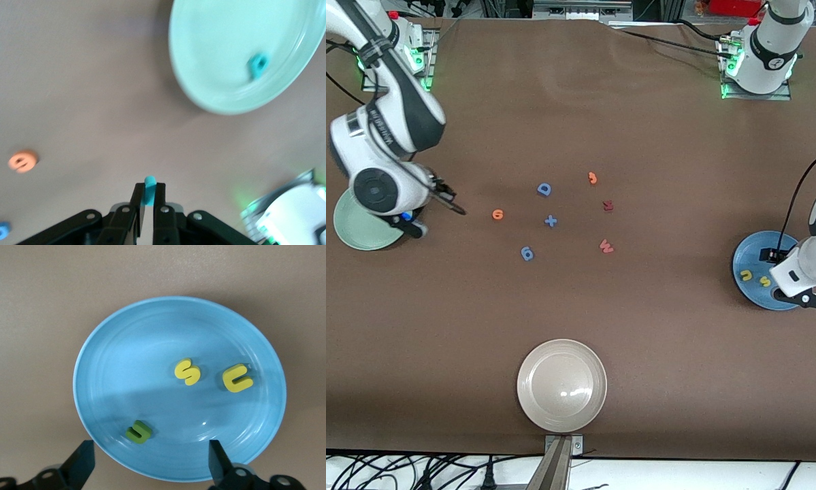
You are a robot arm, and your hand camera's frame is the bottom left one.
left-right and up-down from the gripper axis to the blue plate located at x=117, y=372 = 3.8 cm left; 5.6 cm up
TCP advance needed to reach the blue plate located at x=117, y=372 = 4.1 cm
